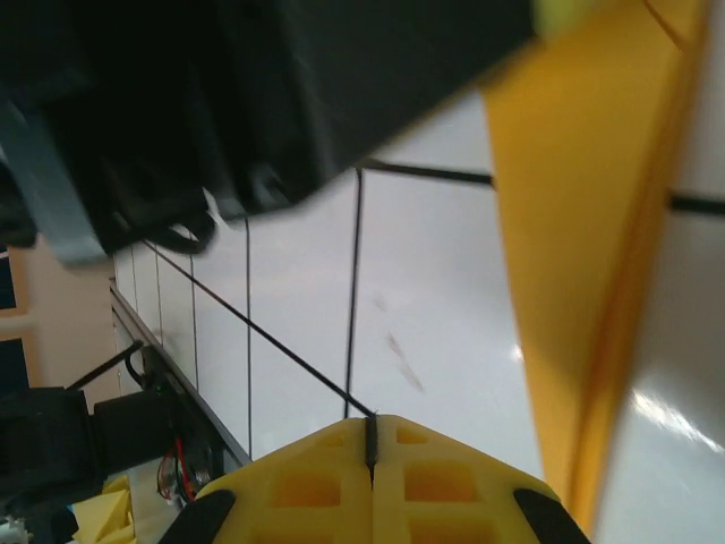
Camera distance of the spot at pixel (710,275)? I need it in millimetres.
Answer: 89 mm
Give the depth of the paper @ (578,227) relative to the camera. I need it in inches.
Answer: 4.2 in
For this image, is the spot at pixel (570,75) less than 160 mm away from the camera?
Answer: Yep
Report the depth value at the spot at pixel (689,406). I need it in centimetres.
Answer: 9.5 cm
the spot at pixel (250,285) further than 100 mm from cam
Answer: Yep
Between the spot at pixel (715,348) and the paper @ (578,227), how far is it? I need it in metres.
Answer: 0.037 m
